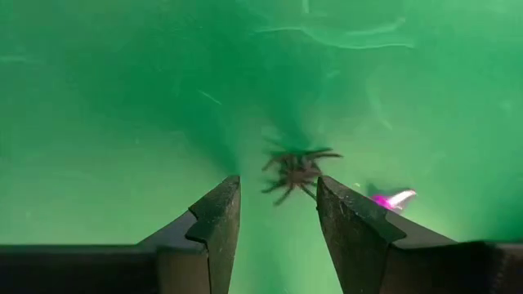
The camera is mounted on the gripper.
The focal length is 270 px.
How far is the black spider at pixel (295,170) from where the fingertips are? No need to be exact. About 1 cm.
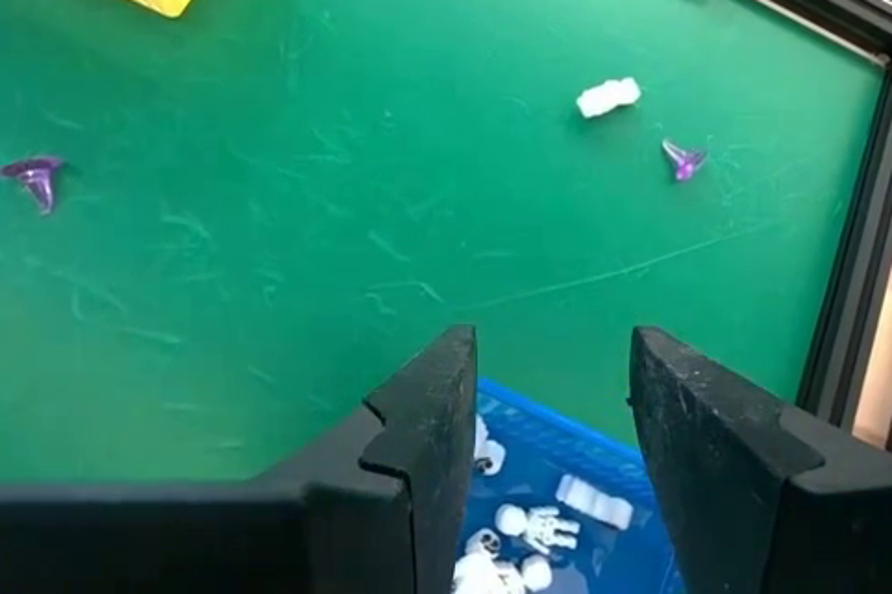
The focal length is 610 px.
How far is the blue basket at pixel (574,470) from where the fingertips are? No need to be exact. About 17 cm.
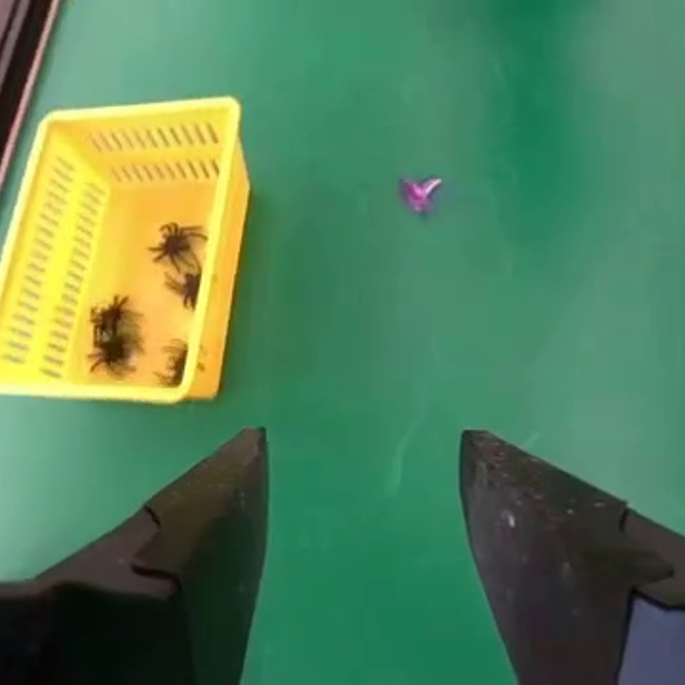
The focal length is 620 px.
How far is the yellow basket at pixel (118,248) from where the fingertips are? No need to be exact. About 28 cm.
